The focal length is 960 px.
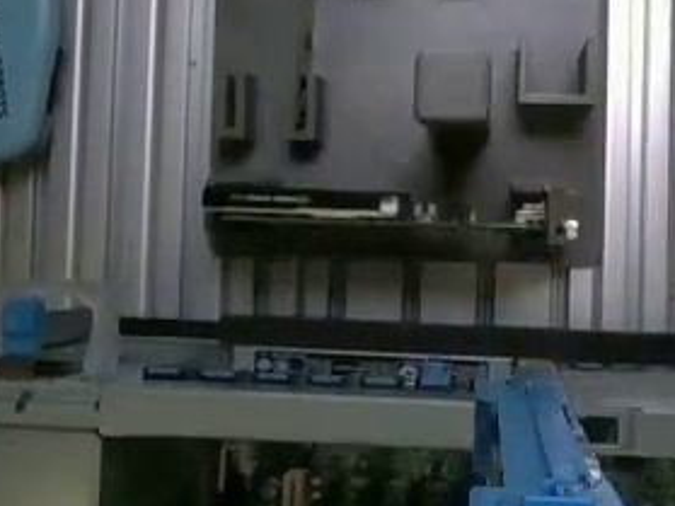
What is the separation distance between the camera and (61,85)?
1.720ft

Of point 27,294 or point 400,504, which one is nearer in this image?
point 27,294

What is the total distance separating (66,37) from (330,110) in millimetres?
146

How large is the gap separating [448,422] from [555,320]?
174 millimetres

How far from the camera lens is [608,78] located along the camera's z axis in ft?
1.59

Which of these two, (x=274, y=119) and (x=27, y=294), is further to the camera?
(x=274, y=119)

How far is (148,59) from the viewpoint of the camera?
0.52 metres

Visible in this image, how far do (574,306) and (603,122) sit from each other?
9.8cm

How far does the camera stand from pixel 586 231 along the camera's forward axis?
1.591 ft

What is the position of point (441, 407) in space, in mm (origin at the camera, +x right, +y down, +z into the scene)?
(37, 54, 333)

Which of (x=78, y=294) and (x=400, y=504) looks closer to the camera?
(x=78, y=294)

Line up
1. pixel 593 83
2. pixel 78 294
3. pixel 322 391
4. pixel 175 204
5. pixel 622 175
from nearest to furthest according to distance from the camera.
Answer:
pixel 322 391 < pixel 78 294 < pixel 593 83 < pixel 622 175 < pixel 175 204

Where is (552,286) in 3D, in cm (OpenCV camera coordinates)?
(11.3, 1.8, 48.9)

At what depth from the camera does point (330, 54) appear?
498 mm

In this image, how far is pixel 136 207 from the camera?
1.700 feet

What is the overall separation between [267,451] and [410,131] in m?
0.18

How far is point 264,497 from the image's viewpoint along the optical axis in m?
0.49

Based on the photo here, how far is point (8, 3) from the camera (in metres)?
0.50

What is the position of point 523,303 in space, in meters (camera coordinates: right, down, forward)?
(0.098, 0.027, 0.492)

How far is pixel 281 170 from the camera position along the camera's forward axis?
0.50 meters

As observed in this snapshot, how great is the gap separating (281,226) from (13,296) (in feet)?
0.55

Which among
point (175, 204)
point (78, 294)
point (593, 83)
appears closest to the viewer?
point (78, 294)

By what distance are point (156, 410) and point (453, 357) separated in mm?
178
